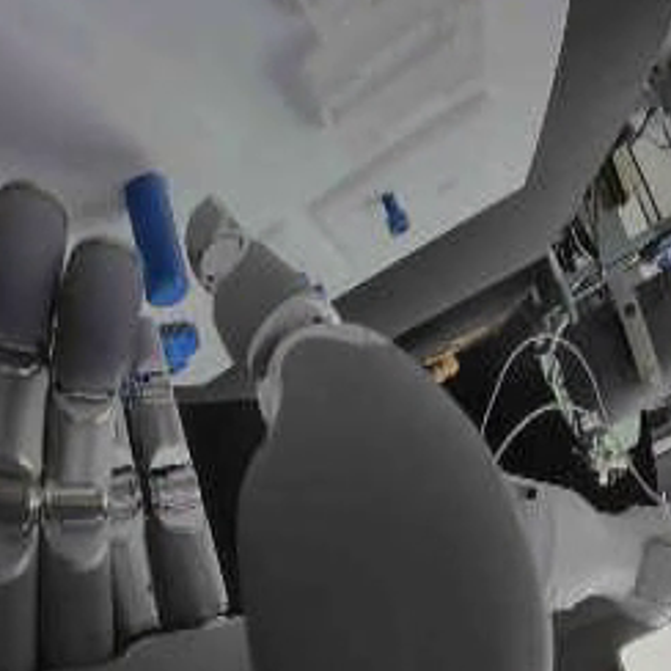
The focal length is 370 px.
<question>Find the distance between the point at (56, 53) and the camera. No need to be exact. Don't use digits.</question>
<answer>Seven centimetres</answer>
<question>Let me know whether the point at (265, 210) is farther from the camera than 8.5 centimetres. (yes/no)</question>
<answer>Yes</answer>
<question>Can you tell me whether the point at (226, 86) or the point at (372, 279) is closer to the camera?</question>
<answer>The point at (226, 86)</answer>
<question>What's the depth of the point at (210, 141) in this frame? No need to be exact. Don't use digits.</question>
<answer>Thirteen centimetres</answer>
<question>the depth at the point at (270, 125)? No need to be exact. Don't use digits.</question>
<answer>Fourteen centimetres</answer>
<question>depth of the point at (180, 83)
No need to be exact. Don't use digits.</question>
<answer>Eleven centimetres</answer>
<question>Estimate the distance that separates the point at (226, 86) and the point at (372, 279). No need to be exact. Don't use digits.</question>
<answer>Twenty-eight centimetres</answer>
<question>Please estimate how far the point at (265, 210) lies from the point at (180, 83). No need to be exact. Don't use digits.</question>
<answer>Nine centimetres</answer>
